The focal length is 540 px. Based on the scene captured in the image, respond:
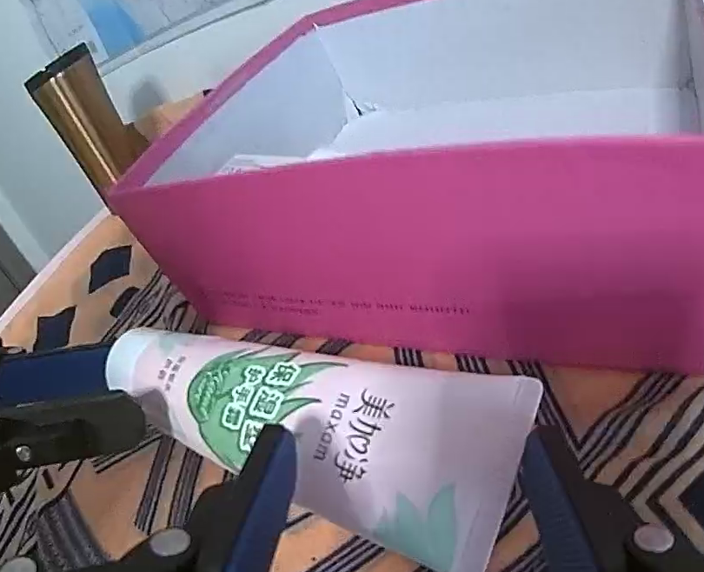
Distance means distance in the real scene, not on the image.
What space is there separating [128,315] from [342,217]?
25.1cm

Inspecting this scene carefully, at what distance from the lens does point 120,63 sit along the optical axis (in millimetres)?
626

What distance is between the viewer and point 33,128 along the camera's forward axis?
882 mm

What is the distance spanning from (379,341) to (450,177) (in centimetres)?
11.1

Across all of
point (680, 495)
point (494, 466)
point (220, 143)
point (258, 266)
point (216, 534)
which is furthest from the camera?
point (220, 143)

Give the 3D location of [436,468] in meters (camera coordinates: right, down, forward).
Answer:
(0.019, 0.041, 0.115)

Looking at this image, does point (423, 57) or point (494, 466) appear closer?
point (494, 466)

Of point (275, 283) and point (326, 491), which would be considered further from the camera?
point (275, 283)

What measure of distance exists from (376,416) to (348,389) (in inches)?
0.50

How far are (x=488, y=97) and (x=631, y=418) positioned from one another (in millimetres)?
283

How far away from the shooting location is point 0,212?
121.5 cm

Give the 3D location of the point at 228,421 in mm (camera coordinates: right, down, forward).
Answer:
(-37, 39, 152)

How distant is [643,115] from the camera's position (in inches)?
11.60

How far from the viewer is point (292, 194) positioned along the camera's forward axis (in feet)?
0.64

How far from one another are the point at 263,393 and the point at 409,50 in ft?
1.04

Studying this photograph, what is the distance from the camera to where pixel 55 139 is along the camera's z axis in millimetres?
865

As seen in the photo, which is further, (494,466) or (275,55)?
(275,55)

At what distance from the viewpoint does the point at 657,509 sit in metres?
0.14

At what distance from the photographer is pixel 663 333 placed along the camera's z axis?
16.5 centimetres

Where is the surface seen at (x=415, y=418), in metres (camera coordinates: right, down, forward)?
(0.015, 0.031, 0.123)

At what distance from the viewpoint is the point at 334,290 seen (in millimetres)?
235

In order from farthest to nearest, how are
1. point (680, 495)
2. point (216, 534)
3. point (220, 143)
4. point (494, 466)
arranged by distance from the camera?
point (220, 143)
point (680, 495)
point (494, 466)
point (216, 534)

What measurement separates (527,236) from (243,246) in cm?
13.0
